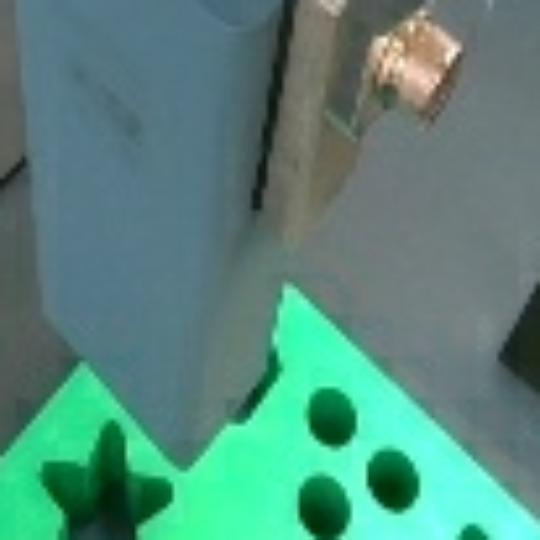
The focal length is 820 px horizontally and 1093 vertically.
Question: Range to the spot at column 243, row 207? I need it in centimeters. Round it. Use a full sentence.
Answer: The camera sees the spot at column 243, row 207 at a depth of 13 centimeters.

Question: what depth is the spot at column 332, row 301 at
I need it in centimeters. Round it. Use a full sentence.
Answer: The estimated depth of the spot at column 332, row 301 from the camera is 46 centimeters.

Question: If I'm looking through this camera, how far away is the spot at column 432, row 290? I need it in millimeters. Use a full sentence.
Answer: In camera coordinates, the spot at column 432, row 290 has a depth of 470 millimeters.

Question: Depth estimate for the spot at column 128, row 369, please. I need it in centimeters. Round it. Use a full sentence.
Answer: In camera coordinates, the spot at column 128, row 369 has a depth of 18 centimeters.

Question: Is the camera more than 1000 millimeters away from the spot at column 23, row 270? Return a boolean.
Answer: False

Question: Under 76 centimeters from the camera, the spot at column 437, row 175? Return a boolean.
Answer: True

